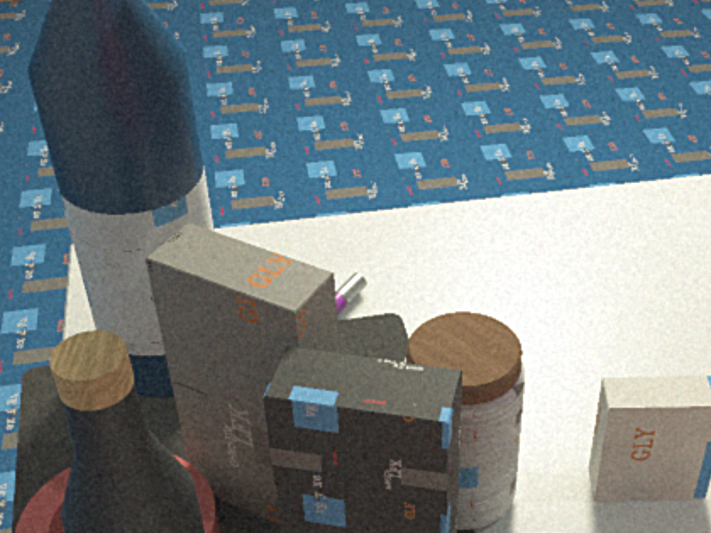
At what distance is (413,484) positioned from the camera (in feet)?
1.709

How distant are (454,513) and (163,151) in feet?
0.884

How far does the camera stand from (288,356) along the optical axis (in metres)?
0.529

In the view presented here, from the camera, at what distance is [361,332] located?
79.7 centimetres

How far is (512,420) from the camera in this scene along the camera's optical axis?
0.599m

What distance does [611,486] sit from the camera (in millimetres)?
653

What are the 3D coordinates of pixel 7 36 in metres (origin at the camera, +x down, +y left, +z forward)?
(-0.571, 0.857, 2.789)

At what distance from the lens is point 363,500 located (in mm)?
538

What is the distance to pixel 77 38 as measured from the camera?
1.979ft

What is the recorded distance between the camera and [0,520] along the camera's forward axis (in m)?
1.587

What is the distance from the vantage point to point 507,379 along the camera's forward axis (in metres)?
0.578

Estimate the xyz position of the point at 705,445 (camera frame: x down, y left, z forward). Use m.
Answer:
(0.110, -0.213, 0.628)

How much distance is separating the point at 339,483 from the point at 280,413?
2.05 inches

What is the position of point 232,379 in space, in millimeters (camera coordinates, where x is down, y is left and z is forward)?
(63, 67, 596)
